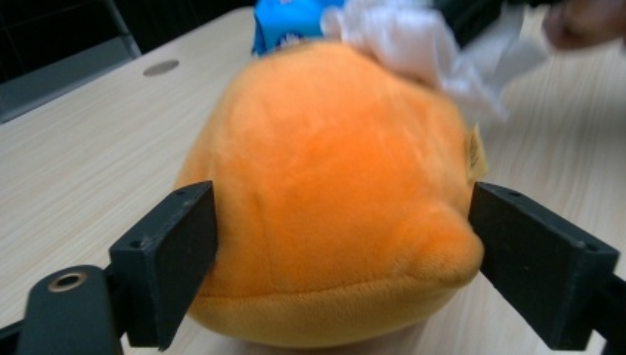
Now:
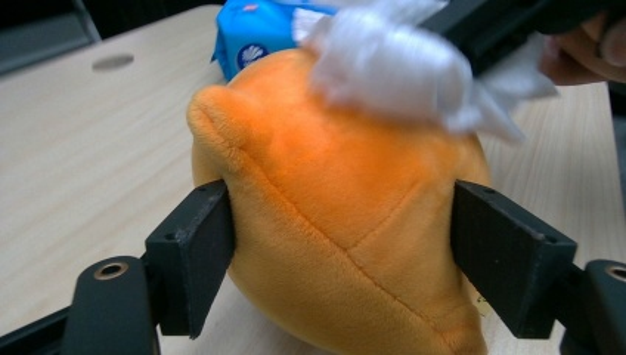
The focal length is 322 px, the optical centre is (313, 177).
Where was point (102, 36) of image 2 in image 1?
[143, 51]
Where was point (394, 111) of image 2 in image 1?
moved
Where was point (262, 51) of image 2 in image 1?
[297, 36]
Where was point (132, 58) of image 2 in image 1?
[177, 62]
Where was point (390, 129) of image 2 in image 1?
moved
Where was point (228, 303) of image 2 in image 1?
hidden
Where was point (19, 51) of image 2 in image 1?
[75, 74]
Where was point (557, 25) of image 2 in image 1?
moved
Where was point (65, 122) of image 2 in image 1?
[126, 121]
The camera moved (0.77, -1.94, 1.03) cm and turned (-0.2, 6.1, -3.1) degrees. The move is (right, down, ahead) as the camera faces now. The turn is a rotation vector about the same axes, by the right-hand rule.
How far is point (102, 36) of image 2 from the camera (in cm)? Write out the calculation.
Match in image 1: (143, 51)
Lens distortion: small
Without the rotation = (143, 51) rotated by (0.2, -6.1, 3.1) degrees = (104, 31)
Shift in y = 31 − 36 = -5 px, too small to triangulate
Depth by eye ≈ 169.1 cm
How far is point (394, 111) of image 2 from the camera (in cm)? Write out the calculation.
Match in image 1: it moved, so can't triangulate
Depth by eye ≈ 9.1 cm
